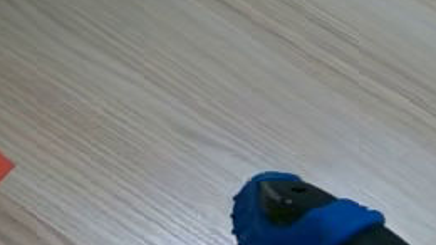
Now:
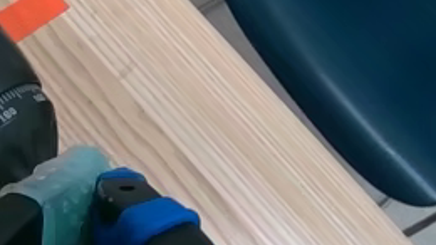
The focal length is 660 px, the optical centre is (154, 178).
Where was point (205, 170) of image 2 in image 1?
out of view
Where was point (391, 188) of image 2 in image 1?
out of view
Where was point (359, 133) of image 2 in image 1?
out of view
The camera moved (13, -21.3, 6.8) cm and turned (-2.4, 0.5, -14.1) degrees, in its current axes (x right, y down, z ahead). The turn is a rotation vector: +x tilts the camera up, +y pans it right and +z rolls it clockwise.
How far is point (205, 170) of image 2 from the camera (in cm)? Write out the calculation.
In image 1: out of view, so can't triangulate
Estimated depth ≈ 36.3 cm
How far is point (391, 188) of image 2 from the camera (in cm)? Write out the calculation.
In image 1: out of view, so can't triangulate
Estimated depth ≈ 77.7 cm
